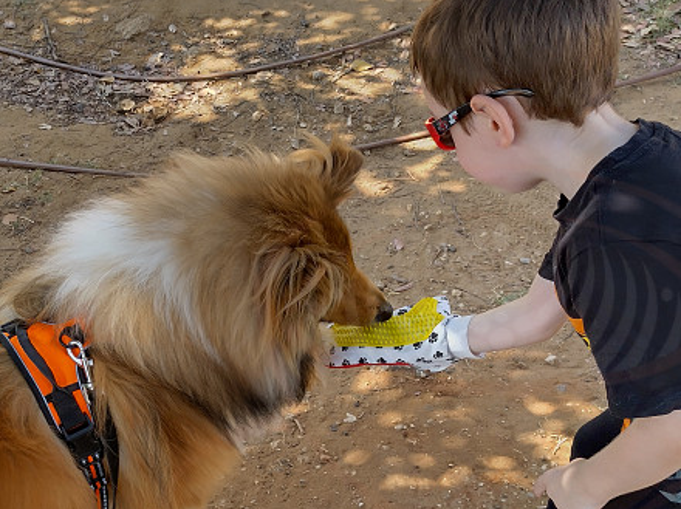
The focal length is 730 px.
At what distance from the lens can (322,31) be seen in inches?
263

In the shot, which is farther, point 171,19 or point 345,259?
point 171,19

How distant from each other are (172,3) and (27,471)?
5.93 metres

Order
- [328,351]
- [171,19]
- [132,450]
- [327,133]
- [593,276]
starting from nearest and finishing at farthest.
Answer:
[593,276], [132,450], [328,351], [327,133], [171,19]

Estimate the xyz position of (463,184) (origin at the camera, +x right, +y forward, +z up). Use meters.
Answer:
(0.82, 5.16, 0.46)

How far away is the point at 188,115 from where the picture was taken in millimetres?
5836

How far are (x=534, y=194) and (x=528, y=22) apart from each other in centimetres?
338

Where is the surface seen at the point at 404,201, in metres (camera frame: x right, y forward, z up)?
(0.42, 5.03, 0.34)

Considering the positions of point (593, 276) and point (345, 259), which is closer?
point (593, 276)

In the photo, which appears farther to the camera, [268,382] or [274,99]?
[274,99]

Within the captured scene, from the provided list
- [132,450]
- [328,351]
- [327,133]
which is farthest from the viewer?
[327,133]

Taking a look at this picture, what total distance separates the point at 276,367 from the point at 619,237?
1128mm

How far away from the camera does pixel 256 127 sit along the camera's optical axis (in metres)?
5.69

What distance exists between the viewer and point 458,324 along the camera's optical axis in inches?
103

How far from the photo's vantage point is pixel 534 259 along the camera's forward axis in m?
4.58

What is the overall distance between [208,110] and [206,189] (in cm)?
371

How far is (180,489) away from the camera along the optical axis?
2395 mm

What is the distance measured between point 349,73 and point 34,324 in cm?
444

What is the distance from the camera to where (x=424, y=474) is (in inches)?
131

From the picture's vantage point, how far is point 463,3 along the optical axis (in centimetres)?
182

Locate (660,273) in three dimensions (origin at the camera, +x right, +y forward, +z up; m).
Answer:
(0.66, 1.61, -0.05)

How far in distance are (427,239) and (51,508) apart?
313 cm

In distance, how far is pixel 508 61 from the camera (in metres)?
1.78
